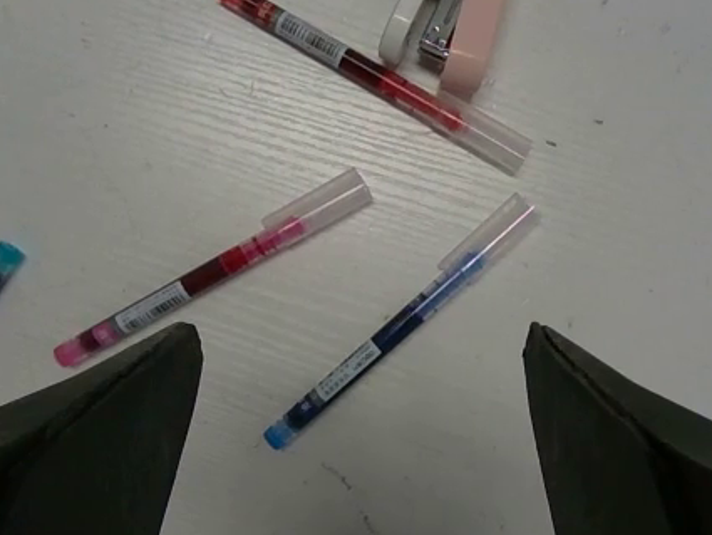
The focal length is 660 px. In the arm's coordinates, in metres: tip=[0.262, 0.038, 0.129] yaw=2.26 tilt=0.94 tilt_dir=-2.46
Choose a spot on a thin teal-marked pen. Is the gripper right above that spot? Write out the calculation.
Thin teal-marked pen: at (7, 257)
Going straight down, the gripper lands at: (368, 323)
Gap right in the picture ≈ -0.145 m
Gap up in the picture ≈ 0.025 m
Picture right, in the arm's axes = (cos(yaw), sin(yaw)) = (cos(2.26), sin(2.26)) = (-0.636, 0.772)
Picture up, in the arm's axes = (-sin(yaw), cos(yaw)) = (-0.772, -0.636)
Move = gap right · picture right + gap up · picture up = -0.145 · (-0.636, 0.772) + 0.025 · (-0.772, -0.636) = (0.073, -0.128) m
New position = tip + move = (0.262, 0.038) + (0.073, -0.128) = (0.335, -0.090) m
Length of the move = √(0.073² + (-0.128)²) = 0.147 m
Lined up (within 0.02 m)? 0.147 ≥ 0.02, so no
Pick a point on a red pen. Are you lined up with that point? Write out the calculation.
Red pen: at (464, 124)
Going straight down, the gripper lands at: (368, 323)
Gap right in the picture ≈ 0.038 m
Gap up in the picture ≈ 0.080 m
Picture right, in the arm's axes = (cos(yaw), sin(yaw)) = (cos(2.26), sin(2.26)) = (-0.636, 0.772)
Picture up, in the arm's axes = (-sin(yaw), cos(yaw)) = (-0.772, -0.636)
Move = gap right · picture right + gap up · picture up = 0.038 · (-0.636, 0.772) + 0.080 · (-0.772, -0.636) = (-0.086, -0.022) m
New position = tip + move = (0.262, 0.038) + (-0.086, -0.022) = (0.176, 0.016) m
Length of the move = √((-0.086)² + (-0.022)²) = 0.089 m
Lined up (within 0.02 m)? 0.089 ≥ 0.02, so no
